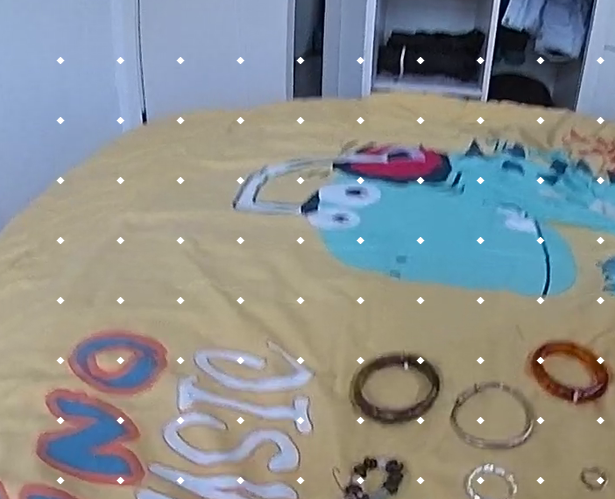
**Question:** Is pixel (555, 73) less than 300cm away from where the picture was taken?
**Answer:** Yes

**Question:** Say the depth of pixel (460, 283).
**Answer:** 57.4cm

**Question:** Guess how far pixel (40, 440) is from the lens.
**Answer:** 40.4cm

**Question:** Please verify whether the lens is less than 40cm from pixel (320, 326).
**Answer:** No

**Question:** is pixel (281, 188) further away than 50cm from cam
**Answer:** Yes

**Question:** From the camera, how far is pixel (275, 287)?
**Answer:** 57.7cm

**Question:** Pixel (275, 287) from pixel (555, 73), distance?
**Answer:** 180.0cm

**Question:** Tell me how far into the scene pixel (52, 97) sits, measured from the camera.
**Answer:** 188.4cm

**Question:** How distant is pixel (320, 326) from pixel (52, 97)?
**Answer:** 184.1cm

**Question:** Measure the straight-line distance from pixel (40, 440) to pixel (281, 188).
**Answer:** 52.1cm

